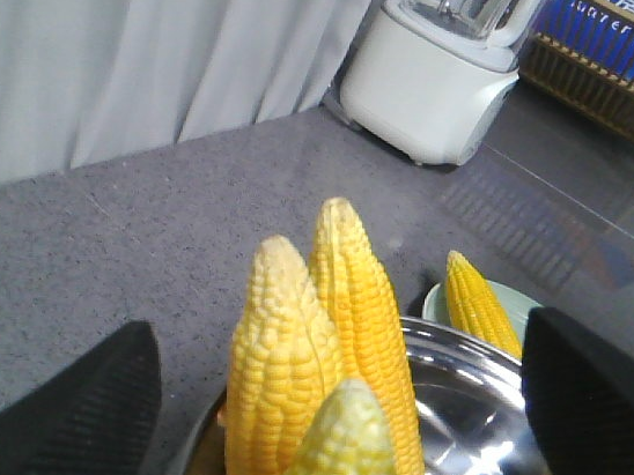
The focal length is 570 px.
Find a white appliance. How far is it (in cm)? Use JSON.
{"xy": [430, 76], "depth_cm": 73.1}
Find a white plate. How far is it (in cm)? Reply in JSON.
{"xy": [516, 303], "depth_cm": 58.0}
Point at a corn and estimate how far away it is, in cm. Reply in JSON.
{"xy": [341, 469], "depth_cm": 12.8}
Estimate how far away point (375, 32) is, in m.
0.754
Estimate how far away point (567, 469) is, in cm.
10.2
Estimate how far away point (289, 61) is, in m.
0.699
